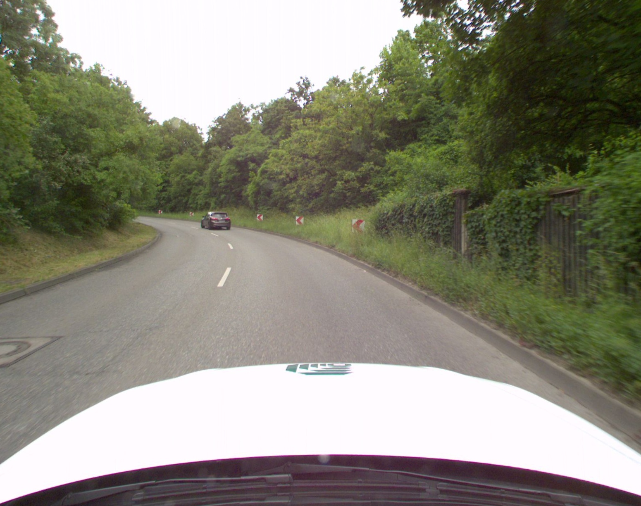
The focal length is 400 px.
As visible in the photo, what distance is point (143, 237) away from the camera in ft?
68.9

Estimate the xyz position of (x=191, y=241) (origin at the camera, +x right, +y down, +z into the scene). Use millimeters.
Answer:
(-7060, -681, 21636)

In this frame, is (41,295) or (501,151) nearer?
(41,295)

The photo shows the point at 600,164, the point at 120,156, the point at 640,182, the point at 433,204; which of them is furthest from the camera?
the point at 120,156

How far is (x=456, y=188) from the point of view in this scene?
9.04 m

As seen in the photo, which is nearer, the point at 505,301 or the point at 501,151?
the point at 505,301

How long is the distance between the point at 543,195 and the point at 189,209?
5599cm

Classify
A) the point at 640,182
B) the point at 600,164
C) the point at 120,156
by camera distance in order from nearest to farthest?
1. the point at 640,182
2. the point at 600,164
3. the point at 120,156

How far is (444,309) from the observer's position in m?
6.13

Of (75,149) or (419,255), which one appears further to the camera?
(75,149)

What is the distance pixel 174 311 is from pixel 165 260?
290 inches

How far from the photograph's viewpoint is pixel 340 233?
616 inches

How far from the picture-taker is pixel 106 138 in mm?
14629

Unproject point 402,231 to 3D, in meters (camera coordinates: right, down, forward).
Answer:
(2.40, -0.67, 11.95)

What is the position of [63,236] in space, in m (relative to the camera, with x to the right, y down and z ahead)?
(-8.98, -0.59, 13.79)

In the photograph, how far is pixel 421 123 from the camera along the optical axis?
2374 cm

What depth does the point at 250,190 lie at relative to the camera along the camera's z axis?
132ft

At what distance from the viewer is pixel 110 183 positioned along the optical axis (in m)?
13.5

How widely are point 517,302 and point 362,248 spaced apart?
7.75m

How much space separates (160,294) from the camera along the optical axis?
7.87 metres

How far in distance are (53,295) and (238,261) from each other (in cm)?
579

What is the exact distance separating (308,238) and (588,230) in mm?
15399

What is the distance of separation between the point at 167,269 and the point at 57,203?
16.5ft
